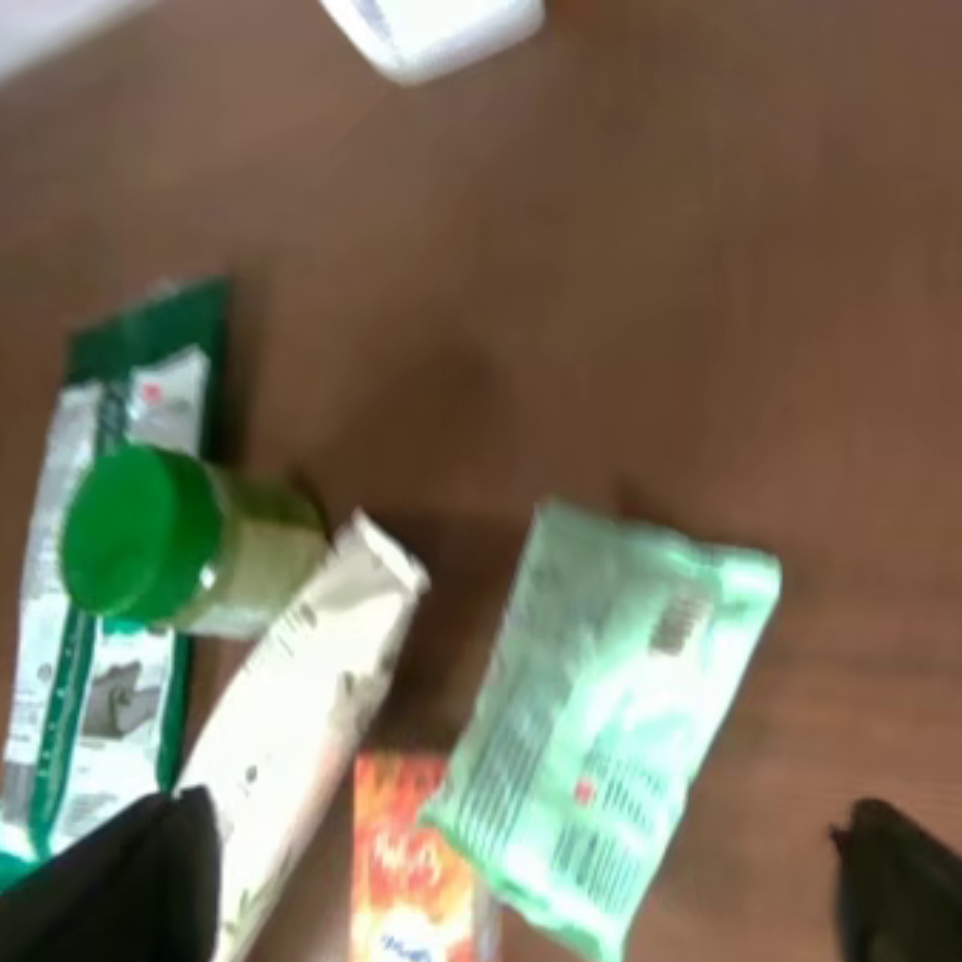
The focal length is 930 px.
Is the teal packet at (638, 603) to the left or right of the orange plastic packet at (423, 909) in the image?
right
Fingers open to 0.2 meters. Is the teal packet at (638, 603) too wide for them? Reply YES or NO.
NO
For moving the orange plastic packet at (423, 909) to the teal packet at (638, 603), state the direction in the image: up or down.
up
